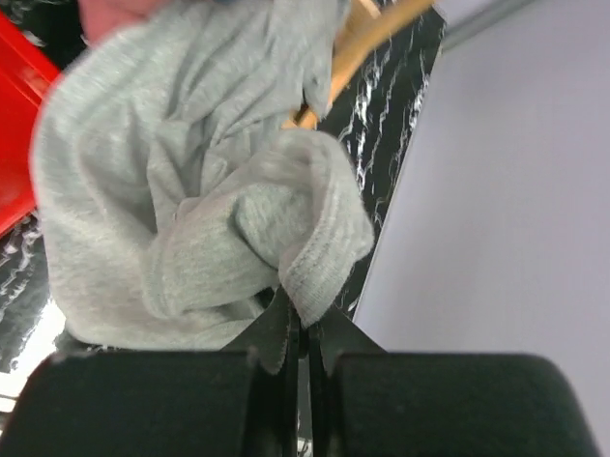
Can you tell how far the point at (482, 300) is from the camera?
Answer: 40 cm
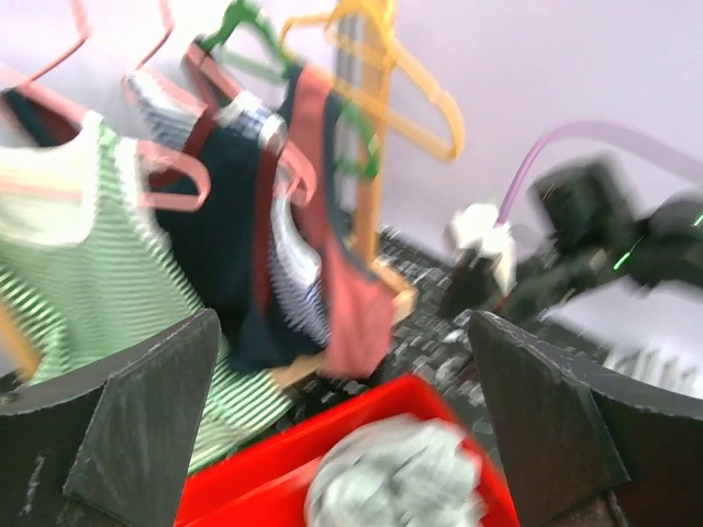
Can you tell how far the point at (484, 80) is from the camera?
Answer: 73 cm
